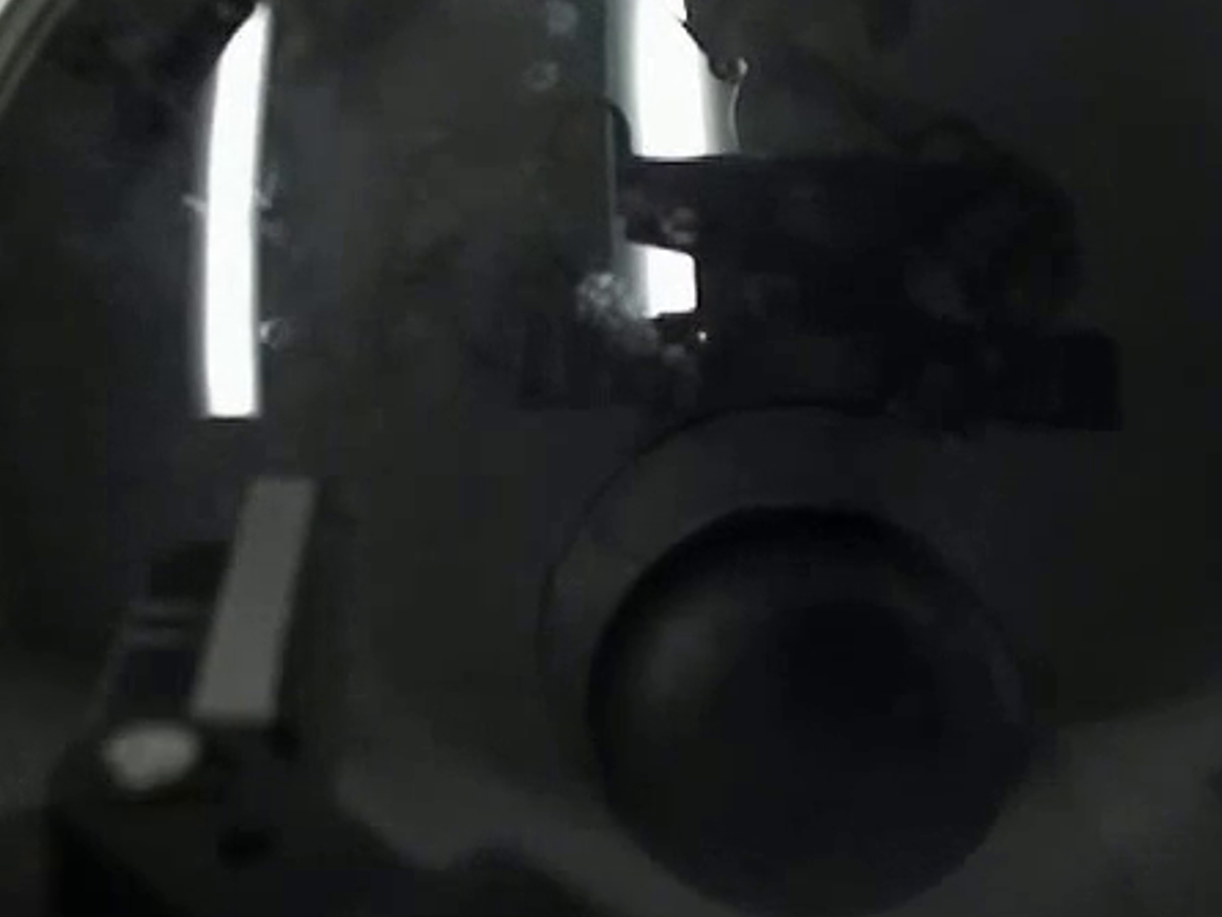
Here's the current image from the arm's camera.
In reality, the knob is 1.6 inches wide.
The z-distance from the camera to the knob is 8.2 inches.
